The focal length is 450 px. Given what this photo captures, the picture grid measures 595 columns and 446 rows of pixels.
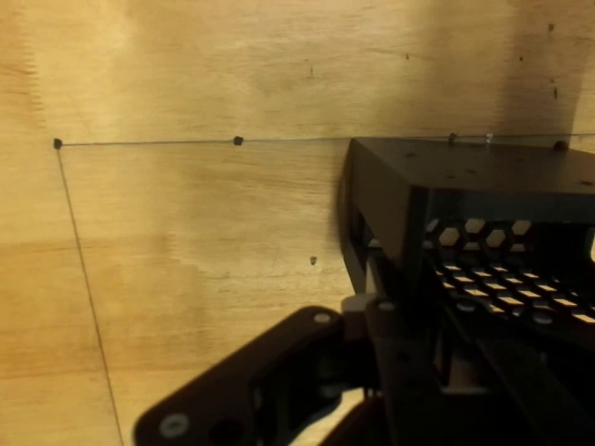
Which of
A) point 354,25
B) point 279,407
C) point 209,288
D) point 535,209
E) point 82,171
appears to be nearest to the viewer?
point 279,407

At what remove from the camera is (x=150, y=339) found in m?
0.304

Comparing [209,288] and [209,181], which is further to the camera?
[209,288]

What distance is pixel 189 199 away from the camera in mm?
277

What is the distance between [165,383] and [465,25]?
0.294m

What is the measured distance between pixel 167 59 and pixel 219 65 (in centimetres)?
2.8

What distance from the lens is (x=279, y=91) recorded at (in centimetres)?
25.9

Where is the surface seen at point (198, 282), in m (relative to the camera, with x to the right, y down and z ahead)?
(-0.063, 0.038, 0.293)

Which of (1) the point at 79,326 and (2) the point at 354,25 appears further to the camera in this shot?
(1) the point at 79,326

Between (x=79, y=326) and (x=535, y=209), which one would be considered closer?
(x=535, y=209)

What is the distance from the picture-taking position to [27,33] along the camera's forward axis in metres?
0.248

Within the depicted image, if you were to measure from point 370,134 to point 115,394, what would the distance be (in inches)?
9.58

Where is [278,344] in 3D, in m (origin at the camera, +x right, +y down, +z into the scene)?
(-0.004, 0.029, 0.109)

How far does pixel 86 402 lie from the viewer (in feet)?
1.040

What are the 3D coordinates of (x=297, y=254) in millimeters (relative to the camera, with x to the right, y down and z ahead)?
(0, 20, 289)

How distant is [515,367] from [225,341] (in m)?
0.239

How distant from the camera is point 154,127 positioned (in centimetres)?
26.3

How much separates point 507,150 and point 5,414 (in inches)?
14.34

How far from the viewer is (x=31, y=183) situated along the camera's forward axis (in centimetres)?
27.1

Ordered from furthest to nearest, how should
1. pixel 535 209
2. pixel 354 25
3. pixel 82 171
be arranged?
pixel 82 171 > pixel 354 25 > pixel 535 209

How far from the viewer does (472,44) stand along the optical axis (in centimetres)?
25.4

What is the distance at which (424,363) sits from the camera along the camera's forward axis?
0.095 metres

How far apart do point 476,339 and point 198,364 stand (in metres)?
0.244
